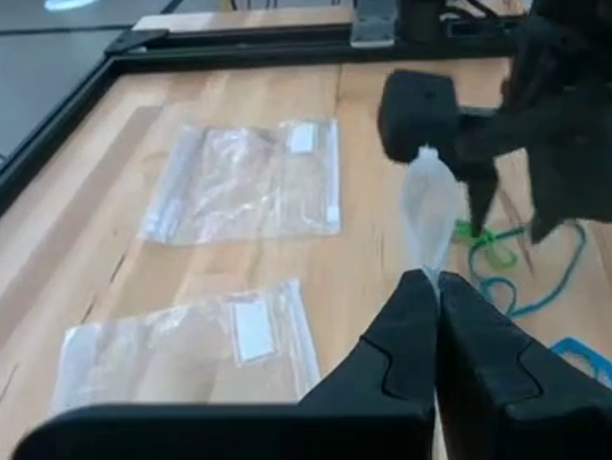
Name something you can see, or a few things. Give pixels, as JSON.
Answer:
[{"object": "bag", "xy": [427, 221]}]

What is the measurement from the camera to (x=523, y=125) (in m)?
0.239

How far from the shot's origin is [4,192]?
1.631 ft

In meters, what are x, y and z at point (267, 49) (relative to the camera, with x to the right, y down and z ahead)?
(-0.044, -0.212, 0.624)

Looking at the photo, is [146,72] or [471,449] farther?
[146,72]

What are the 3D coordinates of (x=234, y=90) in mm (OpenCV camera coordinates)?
(-77, -155, 594)

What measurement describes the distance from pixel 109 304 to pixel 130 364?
5.8cm

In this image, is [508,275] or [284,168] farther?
[284,168]

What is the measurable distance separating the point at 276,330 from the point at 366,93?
30.1 centimetres

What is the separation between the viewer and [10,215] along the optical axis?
0.487 metres

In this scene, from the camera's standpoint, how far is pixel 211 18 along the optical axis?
748 millimetres

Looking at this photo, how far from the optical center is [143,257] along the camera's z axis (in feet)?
1.374

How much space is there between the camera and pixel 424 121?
0.262 meters

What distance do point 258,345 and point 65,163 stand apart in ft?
1.006

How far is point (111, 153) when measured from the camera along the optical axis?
1.752ft

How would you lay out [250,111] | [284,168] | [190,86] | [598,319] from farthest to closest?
[190,86] > [250,111] > [284,168] > [598,319]

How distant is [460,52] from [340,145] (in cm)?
20.6

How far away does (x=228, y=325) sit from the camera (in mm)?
357
